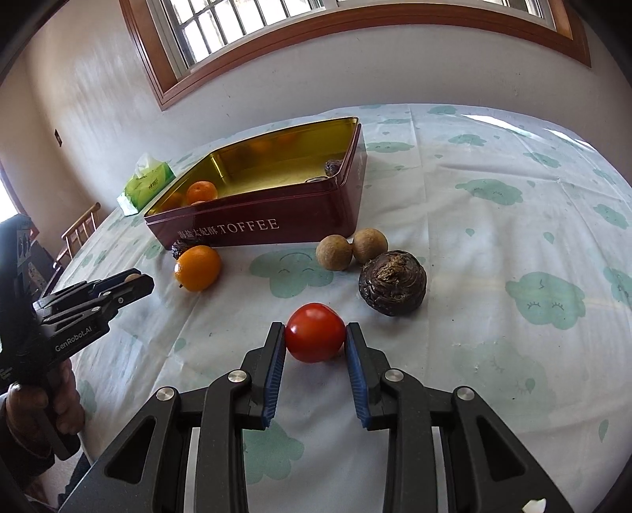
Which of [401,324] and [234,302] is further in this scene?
[234,302]

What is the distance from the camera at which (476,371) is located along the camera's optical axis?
0.304 feet

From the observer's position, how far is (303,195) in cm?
15.9

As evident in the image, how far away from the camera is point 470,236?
14.9 cm

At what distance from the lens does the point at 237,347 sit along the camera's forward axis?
14.2cm

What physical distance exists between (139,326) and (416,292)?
0.749ft

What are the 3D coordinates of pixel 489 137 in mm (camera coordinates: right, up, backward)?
(263, 199, -255)

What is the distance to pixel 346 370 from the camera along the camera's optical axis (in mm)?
116

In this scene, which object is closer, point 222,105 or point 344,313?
point 344,313

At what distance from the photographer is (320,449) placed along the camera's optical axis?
9.1 cm

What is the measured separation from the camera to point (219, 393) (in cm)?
6.6

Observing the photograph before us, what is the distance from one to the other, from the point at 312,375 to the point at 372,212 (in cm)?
13.7

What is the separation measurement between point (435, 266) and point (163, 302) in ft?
0.735

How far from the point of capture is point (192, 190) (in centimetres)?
26.9

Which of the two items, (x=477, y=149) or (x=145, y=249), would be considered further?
(x=145, y=249)

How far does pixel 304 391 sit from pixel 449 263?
0.383 feet

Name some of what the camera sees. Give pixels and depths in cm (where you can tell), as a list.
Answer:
- red tomato (315, 332): 10.6 cm
- wooden chair (79, 233)

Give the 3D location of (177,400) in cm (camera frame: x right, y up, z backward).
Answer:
(-4.5, -4.3, -6.2)
